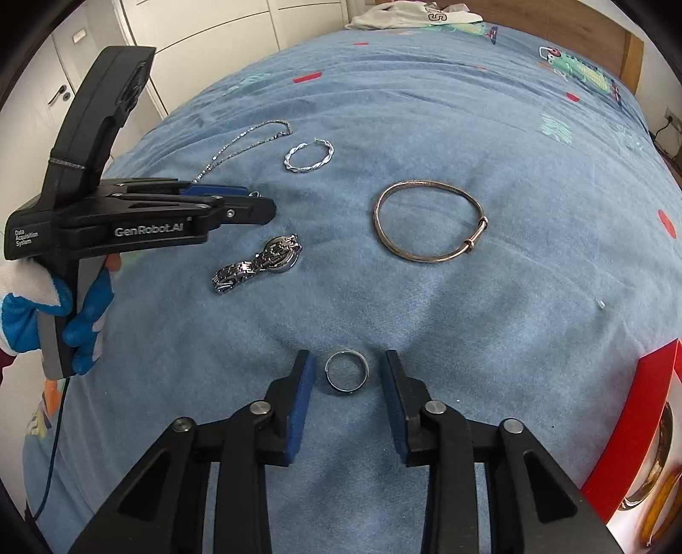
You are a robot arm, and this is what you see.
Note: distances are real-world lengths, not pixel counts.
| the spot at pixel (529, 203) to the spot at pixel (229, 307) straight line | 8.0 inches |
| lens-to-spot at pixel (371, 263) distance | 5.4 inches |
| depth reading for the spot at pixel (542, 199) | 5.6 inches |
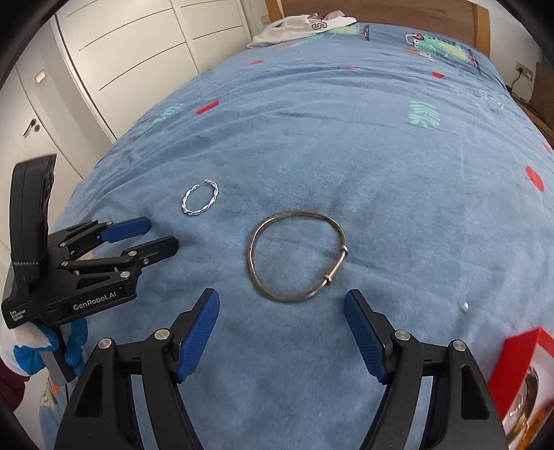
| the spot at pixel (431, 349) to the spot at pixel (403, 106) straight line | 11.7 inches |
| lens-to-spot at pixel (343, 322) distance | 4.3 inches |
| depth reading for the spot at pixel (431, 349) | 2.5 inches |
